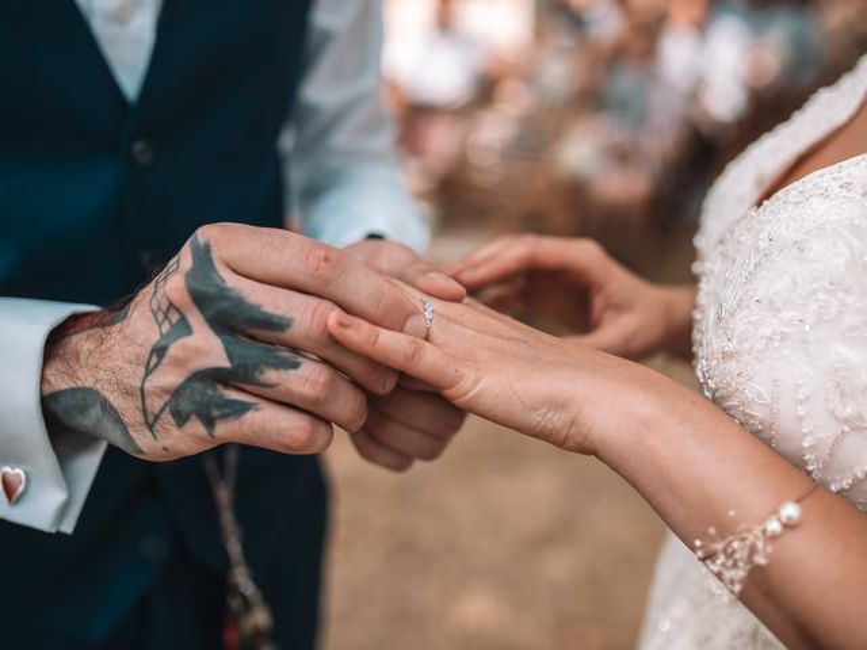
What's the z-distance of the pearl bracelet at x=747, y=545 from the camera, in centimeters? 50.1 cm
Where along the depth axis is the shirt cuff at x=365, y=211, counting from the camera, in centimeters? 75.6 cm
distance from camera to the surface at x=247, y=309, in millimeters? 506 mm
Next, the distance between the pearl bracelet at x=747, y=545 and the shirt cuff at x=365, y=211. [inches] 13.7 in
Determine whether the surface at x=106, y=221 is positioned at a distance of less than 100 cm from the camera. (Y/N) Y
